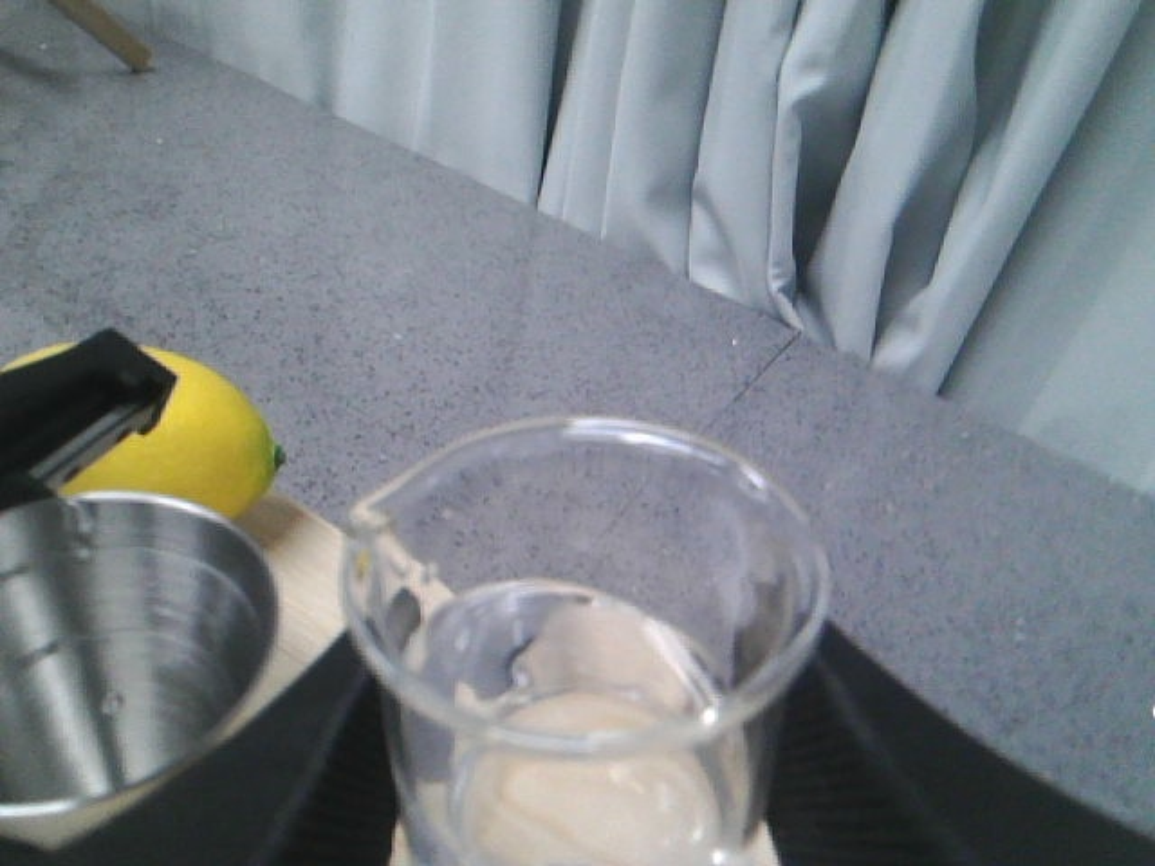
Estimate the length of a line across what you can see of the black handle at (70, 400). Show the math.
Actual span ≈ 2.2 cm
Edge pixels: (51, 356), (95, 459)
Span in the image = sqrt((95 - 51)^2 + (459 - 356)^2) = 112 px
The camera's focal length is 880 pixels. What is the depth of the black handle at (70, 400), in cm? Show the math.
Distance from the camera = focal length * actual span / span in the image = 880 * 2.2 / 112 = 17.3 cm
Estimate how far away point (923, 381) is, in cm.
50.6
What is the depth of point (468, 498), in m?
0.12
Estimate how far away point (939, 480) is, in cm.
44.0
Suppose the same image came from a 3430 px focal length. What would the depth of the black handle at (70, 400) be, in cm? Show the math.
Distance from the camera = focal length * actual span / span in the image = 3430 * 2.2 / 112 = 67.4 cm
